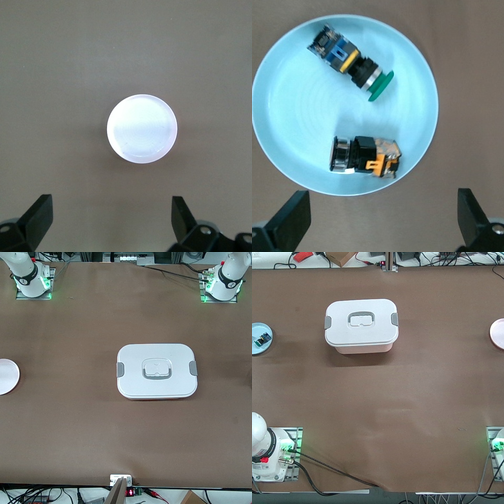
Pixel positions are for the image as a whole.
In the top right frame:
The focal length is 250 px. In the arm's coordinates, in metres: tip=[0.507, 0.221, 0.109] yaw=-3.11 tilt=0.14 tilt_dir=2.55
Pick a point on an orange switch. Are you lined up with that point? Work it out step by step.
Orange switch: at (365, 157)
Where the gripper would land: (380, 147)
Gap right in the image ~ -0.015 m
Gap up in the image ~ -0.006 m
Image right, in the arm's axes = (cos(yaw), sin(yaw)) = (cos(-3.11), sin(-3.11)) = (-1.000, -0.032)
Image up, in the arm's axes = (-sin(yaw), cos(yaw)) = (0.032, -1.000)
Move = gap right * image right + gap up * image up = -0.015 * (-1.000, -0.032) + (-0.006) * (0.032, -1.000) = (0.015, 0.006) m
New position = tip + move = (0.507, 0.221) + (0.015, 0.006) = (0.522, 0.227) m
Distance to move = sqrt(0.015**2 + 0.006**2) = 0.016 m
Lined up (within 0.02 m)? 0.016 < 0.02, so yes
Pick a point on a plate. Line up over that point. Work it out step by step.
Plate: at (289, 104)
Where the gripper would land: (380, 147)
Gap right in the image ~ -0.092 m
Gap up in the image ~ 0.044 m
Image right, in the arm's axes = (cos(yaw), sin(yaw)) = (cos(-3.11), sin(-3.11)) = (-1.000, -0.032)
Image up, in the arm's axes = (-sin(yaw), cos(yaw)) = (0.032, -1.000)
Move = gap right * image right + gap up * image up = -0.092 * (-1.000, -0.032) + 0.044 * (0.032, -1.000) = (0.093, -0.041) m
New position = tip + move = (0.507, 0.221) + (0.093, -0.041) = (0.600, 0.180) m
Distance to move = sqrt(0.093**2 + (-0.041)**2) = 0.102 m
Already lined up (within 0.02 m)? 0.102 >= 0.02, so no
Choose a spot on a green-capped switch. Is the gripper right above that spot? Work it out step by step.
Green-capped switch: at (350, 64)
Where the gripper would land: (380, 147)
Gap right in the image ~ -0.024 m
Gap up in the image ~ 0.084 m
Image right, in the arm's axes = (cos(yaw), sin(yaw)) = (cos(-3.11), sin(-3.11)) = (-1.000, -0.032)
Image up, in the arm's axes = (-sin(yaw), cos(yaw)) = (0.032, -1.000)
Move = gap right * image right + gap up * image up = -0.024 * (-1.000, -0.032) + 0.084 * (0.032, -1.000) = (0.027, -0.083) m
New position = tip + move = (0.507, 0.221) + (0.027, -0.083) = (0.534, 0.138) m
Distance to move = sqrt(0.027**2 + (-0.083)**2) = 0.087 m
Lined up (within 0.02 m)? 0.087 >= 0.02, so no
